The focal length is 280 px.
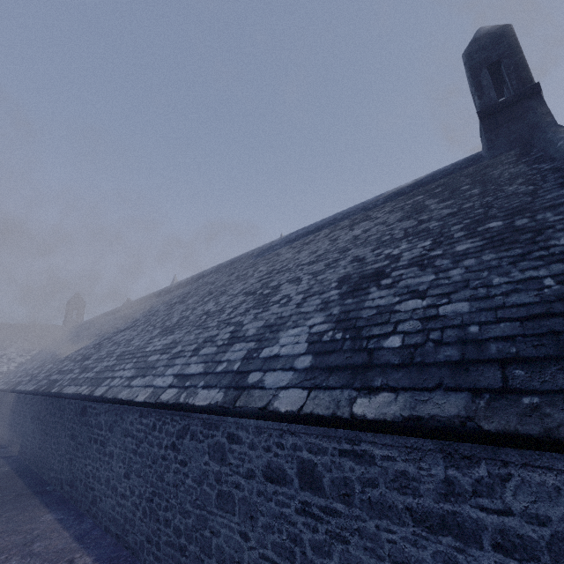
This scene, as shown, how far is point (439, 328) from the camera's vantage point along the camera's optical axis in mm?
3348

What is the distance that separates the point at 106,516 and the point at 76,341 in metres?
17.7

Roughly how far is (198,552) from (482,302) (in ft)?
17.8

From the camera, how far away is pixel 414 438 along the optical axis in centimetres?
272

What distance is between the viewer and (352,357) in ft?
12.2

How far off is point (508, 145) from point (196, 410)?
953 cm

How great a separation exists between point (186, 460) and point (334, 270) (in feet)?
15.4

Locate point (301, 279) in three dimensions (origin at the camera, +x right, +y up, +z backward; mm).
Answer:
(496, 55, -7051)

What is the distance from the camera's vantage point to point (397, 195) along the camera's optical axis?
30.2ft

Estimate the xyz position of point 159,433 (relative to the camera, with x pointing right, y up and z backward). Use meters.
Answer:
(-2.42, -3.00, -5.59)

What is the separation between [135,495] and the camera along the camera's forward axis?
19.1 ft

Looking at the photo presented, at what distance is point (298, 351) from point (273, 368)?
18.6 inches

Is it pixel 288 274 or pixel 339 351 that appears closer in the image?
pixel 339 351

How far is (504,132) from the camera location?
7383 mm

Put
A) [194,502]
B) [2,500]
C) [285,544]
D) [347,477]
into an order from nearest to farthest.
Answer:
[347,477]
[285,544]
[194,502]
[2,500]

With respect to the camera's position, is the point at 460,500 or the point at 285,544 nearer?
the point at 460,500

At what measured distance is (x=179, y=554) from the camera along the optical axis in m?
4.61

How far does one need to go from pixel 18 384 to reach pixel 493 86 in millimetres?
25908

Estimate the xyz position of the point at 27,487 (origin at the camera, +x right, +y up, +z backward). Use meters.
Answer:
(-8.39, -6.79, -9.30)

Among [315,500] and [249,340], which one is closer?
[315,500]

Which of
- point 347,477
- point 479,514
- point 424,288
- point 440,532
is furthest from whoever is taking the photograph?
point 424,288

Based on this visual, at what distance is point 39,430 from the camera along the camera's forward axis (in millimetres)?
11523

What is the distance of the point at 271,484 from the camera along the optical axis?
3656mm
